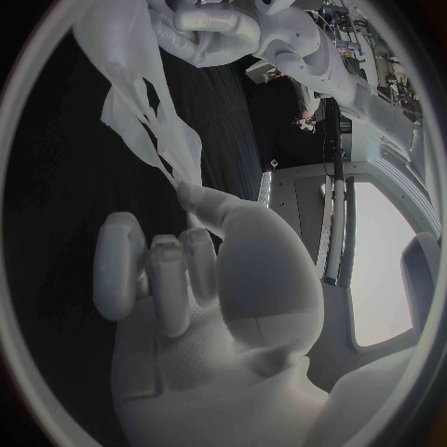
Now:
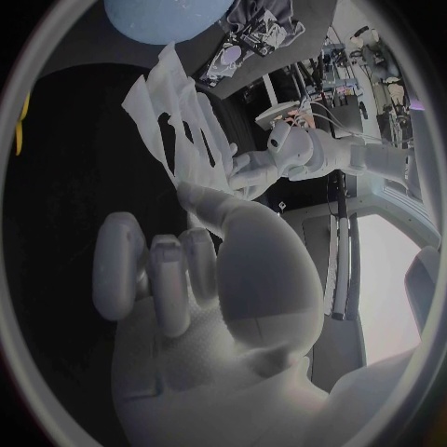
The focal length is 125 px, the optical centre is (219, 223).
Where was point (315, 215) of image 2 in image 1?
[308, 175]
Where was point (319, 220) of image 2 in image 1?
[314, 180]
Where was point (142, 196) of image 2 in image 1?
[122, 163]
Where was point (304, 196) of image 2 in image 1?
[298, 155]
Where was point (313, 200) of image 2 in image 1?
[307, 160]
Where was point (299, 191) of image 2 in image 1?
[292, 149]
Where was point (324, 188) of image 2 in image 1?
[320, 148]
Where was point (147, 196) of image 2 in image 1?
[127, 163]
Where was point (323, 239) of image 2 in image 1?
[316, 200]
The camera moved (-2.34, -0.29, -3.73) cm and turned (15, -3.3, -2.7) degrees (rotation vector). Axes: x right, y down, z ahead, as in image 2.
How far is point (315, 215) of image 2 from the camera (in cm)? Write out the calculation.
Match in image 1: (308, 175)
Lens distortion: too large to triangulate
Depth by eye: about 226.3 cm
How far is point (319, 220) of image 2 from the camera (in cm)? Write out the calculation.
Match in image 1: (314, 180)
Lens distortion: too large to triangulate
Depth by eye: about 208.7 cm
